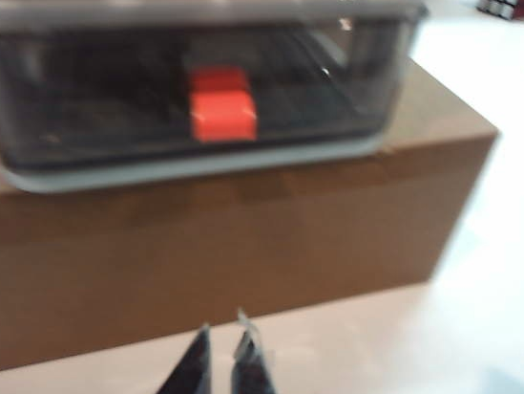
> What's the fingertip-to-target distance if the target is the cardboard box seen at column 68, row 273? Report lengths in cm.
9.2
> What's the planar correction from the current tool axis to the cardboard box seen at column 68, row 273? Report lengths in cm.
left: 6.5, then down: 3.1
